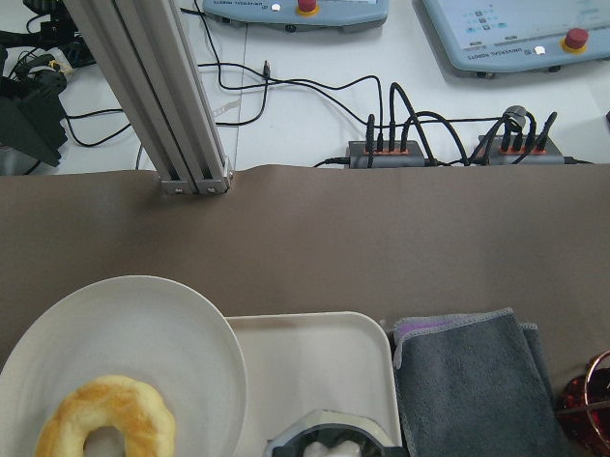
**Question:** Please tell me the depth of point x=210, y=134 as seen from the camera. A rough figure will do.
**Answer:** Roughly 0.39 metres.

**Question:** How much extra distance from the camera does point x=259, y=322 have compared with point x=174, y=46? A rough figure will do.
**Answer:** Roughly 0.08 metres.

**Question:** What's the range from the camera to point x=257, y=179? A rough figure will do.
**Answer:** Roughly 0.47 metres.

**Question:** What's the range from the camera to point x=78, y=382? A rough figure will do.
**Answer:** Roughly 0.37 metres.

**Question:** what depth is point x=174, y=154 at
A rough figure will do.
**Answer:** Roughly 0.41 metres.

